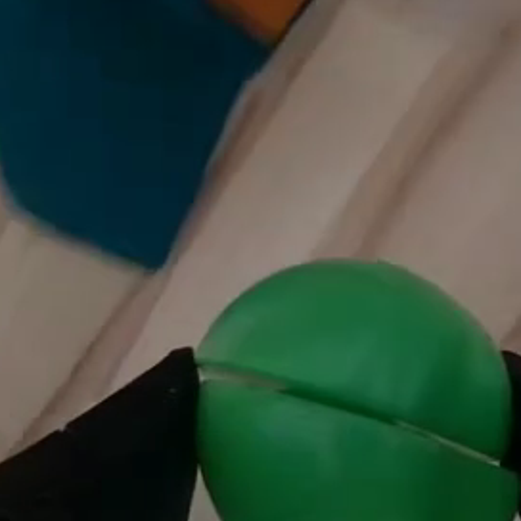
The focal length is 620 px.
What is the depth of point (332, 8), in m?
0.229
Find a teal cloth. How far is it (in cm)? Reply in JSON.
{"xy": [117, 64], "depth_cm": 21.7}
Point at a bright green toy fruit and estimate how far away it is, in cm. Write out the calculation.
Pixel: (355, 393)
Opposite edges: (199, 436), (508, 430)
Span in pixels = √((508 − 199)² + (436 − 430)²) = 309 px
True span ≈ 4.4 cm
Depth = focal length × true span / span in pixels = 620 × 4.4 / 309 = 8.8 cm
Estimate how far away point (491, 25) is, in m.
0.232
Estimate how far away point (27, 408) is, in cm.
28.5
